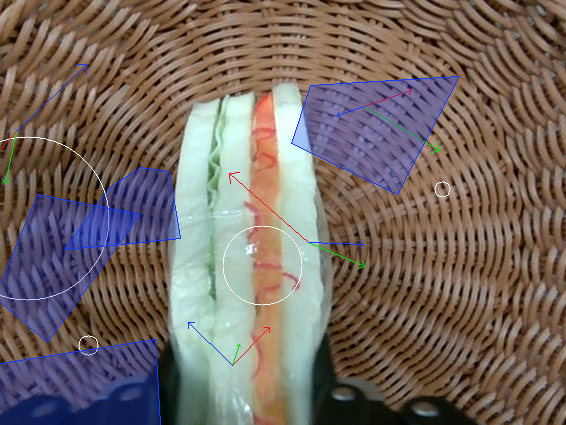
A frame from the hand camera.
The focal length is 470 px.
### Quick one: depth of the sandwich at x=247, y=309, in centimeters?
13.9 centimetres or so.

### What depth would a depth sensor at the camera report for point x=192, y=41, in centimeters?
20.7 centimetres from the camera.

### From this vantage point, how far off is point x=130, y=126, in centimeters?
That's 21.3 centimetres.

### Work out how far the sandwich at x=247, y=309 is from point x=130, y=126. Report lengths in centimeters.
Estimated: 11.7 centimetres.

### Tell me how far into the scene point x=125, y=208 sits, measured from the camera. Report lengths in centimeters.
Roughly 22.1 centimetres from the viewpoint.

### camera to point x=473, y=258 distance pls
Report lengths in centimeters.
21.4 centimetres, roughly.

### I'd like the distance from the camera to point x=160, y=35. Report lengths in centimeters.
20.6 centimetres.

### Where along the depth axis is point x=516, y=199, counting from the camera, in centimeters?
It's 21.1 centimetres away.

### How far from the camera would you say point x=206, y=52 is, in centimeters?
It's about 20.5 centimetres away.

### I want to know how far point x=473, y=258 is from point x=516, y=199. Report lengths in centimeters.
Around 3.3 centimetres, point to point.

